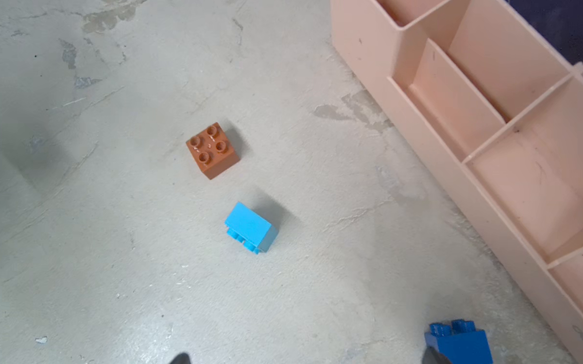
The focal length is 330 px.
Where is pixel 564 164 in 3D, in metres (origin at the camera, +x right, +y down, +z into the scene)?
(0.186, -0.011, 0.214)

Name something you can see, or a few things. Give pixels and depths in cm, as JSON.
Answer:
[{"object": "dark blue brick", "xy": [459, 344], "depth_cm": 20.1}]

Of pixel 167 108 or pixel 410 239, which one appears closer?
pixel 410 239

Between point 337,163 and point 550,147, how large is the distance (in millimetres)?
154

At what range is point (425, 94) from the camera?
267mm

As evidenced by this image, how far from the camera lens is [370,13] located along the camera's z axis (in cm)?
22.4

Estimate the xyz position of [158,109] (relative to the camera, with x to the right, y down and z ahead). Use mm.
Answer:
(-125, -64, 321)

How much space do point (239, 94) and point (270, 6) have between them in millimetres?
99

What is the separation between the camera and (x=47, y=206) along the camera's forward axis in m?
0.30

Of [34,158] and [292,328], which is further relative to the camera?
[34,158]

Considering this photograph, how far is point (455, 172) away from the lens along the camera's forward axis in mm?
231

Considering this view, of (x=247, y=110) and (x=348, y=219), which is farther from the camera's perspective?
(x=247, y=110)

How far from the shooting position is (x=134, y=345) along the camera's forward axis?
0.26 meters

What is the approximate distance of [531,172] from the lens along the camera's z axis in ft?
0.74

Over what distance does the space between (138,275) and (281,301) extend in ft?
0.39

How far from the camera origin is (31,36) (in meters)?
0.37

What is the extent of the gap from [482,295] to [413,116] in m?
0.14

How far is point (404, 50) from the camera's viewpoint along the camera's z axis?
0.22 metres
